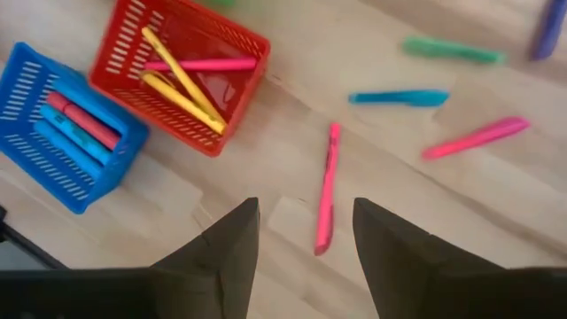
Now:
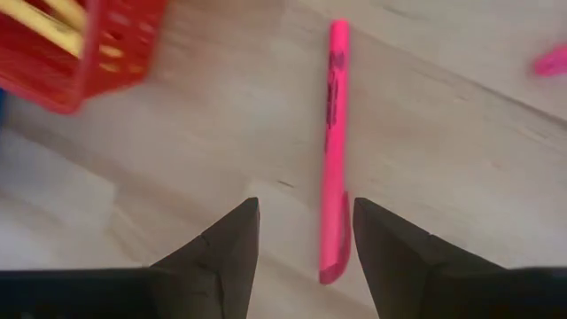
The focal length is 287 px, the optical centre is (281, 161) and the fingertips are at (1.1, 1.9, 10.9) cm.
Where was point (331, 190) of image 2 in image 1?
[325, 203]
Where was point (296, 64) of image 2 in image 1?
[312, 137]
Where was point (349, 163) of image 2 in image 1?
[335, 191]
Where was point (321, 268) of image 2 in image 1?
[315, 247]
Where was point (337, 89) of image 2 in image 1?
[332, 155]
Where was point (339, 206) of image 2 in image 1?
[328, 212]
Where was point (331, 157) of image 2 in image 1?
[326, 187]
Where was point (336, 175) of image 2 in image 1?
[328, 196]
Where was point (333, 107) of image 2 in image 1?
[329, 163]
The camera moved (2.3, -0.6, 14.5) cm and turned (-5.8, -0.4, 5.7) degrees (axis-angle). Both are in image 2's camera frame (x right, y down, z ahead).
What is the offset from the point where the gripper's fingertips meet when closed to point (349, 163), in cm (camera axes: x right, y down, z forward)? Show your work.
In image 1: (335, 191)
Lens distortion: small
Without the rotation = (335, 191) rotated by (5.8, 0.4, -5.7) degrees = (338, 156)
Disparity in x = 338 − 349 = -11 px
Pixels from centre = 338 − 281 = 57 px
Depth = (focal length × move right − pixels from centre × move ahead) / disparity = (287 × 2.3 − 57 × 14.5) / (-11) = (660.1 − 826.5) / (-11) = -166.4 / (-11) = 15.1 cm
Right of the camera = (x − centre x) × depth / focal length = (349 − 281) × 15.1 / 287 = 3.6 cm
Down from the camera = (y − centre y) × depth / focal length = (163 − 161) × 15.1 / 287 = 0.1 cm
Offset = (right, down, depth) − fingertips = (3.6, 0.1, 15.1) − (1.1, 1.9, 10.9) = (2.5, -1.8, 4.2) cm
Would closing now pinch that exact spot? no
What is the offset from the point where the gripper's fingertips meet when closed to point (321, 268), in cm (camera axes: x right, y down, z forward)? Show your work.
In image 1: (315, 247)
Lens distortion: small
Without the rotation = (315, 247) rotated by (5.8, 0.4, -5.7) degrees = (323, 213)
Disparity in y = 213 − 268 = -55 px
Pixels from centre = 213 − 161 = 52 px
Depth = (focal length × move down − pixels from centre × move ahead) / disparity = (287 × (-0.6) − 52 × 14.5) / (-55) = (-172.2 − 754) / (-55) = -926.2 / (-55) = 16.8 cm
Right of the camera = (x − centre x) × depth / focal length = (321 − 281) × 16.8 / 287 = 2.3 cm
Down from the camera = (y − centre y) × depth / focal length = (268 − 161) × 16.8 / 287 = 6.3 cm
Offset = (right, down, depth) − fingertips = (2.3, 6.3, 16.8) − (1.1, 1.9, 10.9) = (1.2, 4.4, 5.9) cm
Would closing now pinch that exact spot? no
